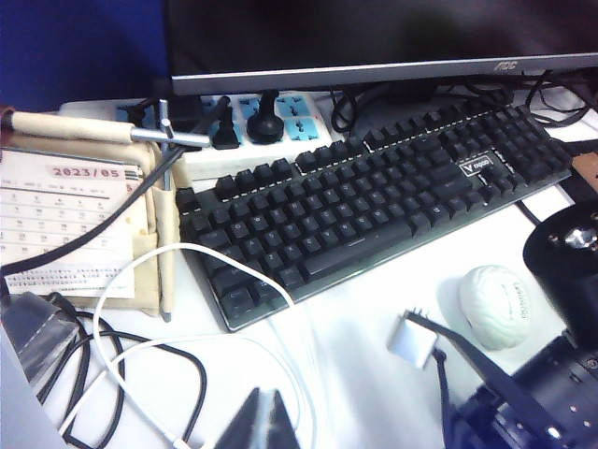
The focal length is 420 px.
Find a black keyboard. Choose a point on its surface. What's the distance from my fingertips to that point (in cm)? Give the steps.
Where the fingertips would meet: at (265, 395), depth ≈ 9.5 cm
Black keyboard: at (374, 202), depth ≈ 41.0 cm
Forward = object depth - fingertip depth = 41.0 - 9.5 = 31.5 cm
Right of the fingertips ≈ 7.4 cm
Down from the fingertips ≈ -6.0 cm
Total distance = √(forward² + right² + down²) = √(31.5² + 7.4² + (-6.0)²) = 32.9 cm
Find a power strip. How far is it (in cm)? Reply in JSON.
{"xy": [215, 166], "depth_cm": 42.3}
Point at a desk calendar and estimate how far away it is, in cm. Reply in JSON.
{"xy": [66, 224], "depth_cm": 29.5}
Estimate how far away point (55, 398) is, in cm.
30.5
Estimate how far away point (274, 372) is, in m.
0.34
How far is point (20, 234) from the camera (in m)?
0.29
